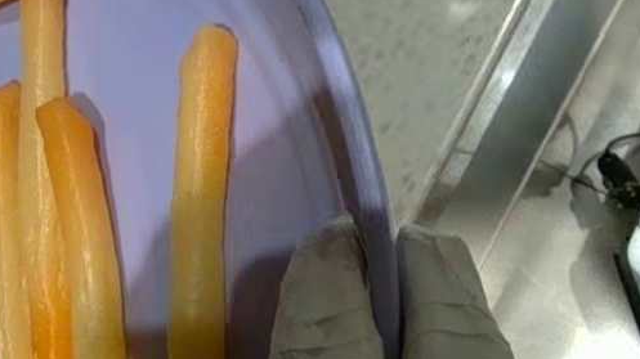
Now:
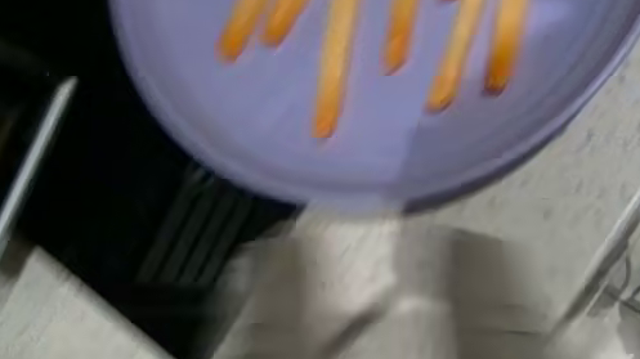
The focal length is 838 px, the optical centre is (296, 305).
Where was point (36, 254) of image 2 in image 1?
out of view
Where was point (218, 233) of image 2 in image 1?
out of view
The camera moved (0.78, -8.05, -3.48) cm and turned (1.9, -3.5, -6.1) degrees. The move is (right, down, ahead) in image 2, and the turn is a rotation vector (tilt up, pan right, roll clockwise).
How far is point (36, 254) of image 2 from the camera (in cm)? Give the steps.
Same point in image 1: out of view, so can't triangulate
Depth by eye ≈ 38.1 cm
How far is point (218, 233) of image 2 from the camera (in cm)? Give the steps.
Same point in image 1: out of view, so can't triangulate
Depth by eye ≈ 34.0 cm
